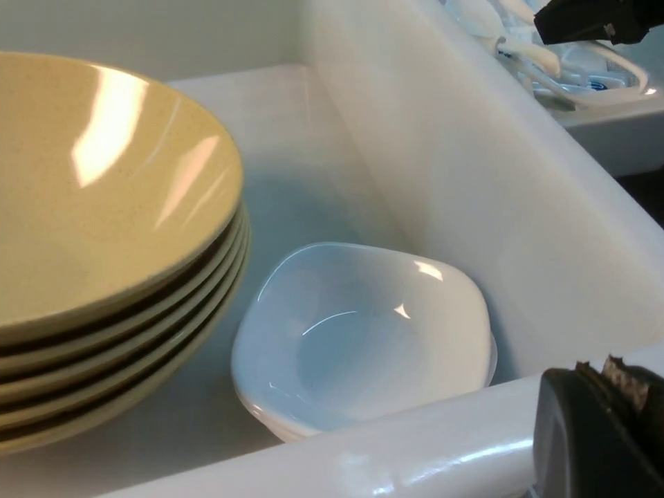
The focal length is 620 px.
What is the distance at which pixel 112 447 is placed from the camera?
335 millimetres

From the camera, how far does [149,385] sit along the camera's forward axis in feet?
0.91

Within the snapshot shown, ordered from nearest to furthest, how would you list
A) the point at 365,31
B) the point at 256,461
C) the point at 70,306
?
the point at 256,461 < the point at 70,306 < the point at 365,31

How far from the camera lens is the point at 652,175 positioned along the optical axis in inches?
19.14

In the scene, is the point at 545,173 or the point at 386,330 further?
the point at 386,330

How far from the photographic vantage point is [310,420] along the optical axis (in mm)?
289

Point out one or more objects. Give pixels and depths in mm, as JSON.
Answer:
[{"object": "tub", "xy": [535, 229], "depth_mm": 286}]

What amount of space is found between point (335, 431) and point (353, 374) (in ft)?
0.48

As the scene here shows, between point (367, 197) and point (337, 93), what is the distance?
0.13 meters

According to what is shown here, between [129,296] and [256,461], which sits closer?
[256,461]

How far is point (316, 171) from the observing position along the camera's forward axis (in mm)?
502

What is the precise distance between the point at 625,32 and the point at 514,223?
0.19m

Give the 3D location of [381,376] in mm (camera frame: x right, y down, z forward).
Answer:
(26, 66, 323)

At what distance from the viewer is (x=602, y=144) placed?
433 mm

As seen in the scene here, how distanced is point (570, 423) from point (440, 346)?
23.3cm

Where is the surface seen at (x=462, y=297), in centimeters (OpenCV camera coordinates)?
(7.0, 2.6, 33.3)

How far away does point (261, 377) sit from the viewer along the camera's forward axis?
12.02 inches

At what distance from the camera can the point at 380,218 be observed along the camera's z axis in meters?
0.46
